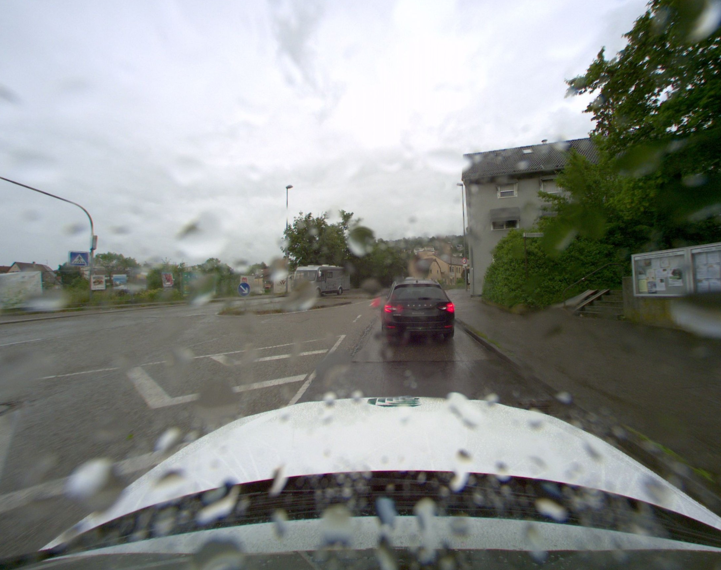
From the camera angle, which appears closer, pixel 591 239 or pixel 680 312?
pixel 680 312

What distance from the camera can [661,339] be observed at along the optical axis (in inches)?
228

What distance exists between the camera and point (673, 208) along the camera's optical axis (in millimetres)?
7120

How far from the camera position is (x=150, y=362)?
20.4 ft

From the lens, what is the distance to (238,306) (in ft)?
51.6

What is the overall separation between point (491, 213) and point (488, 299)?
7.33 metres

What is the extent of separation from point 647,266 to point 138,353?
38.8 feet

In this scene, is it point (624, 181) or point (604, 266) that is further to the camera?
point (604, 266)

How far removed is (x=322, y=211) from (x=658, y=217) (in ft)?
98.1

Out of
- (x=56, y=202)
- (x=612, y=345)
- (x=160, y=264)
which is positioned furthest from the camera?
(x=160, y=264)

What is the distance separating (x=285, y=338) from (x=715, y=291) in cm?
949

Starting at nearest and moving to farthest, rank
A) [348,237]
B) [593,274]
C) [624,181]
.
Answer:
[624,181], [593,274], [348,237]

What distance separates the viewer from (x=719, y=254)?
5.74 meters

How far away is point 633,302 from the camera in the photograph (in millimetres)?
7718

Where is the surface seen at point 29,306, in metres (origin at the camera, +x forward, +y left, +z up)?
(17.81, 16.55, -1.02)

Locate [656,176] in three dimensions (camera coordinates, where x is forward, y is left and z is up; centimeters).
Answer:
(622, -633, 230)

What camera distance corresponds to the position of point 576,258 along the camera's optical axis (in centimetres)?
1127

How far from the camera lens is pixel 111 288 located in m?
20.2

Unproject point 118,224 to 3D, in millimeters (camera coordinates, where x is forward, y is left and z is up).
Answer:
(20125, 14094, 3551)

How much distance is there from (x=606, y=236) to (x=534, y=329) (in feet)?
25.8

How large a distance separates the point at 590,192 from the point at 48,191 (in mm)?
26842

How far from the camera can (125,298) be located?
20.6 m

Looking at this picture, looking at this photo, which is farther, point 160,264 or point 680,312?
point 160,264
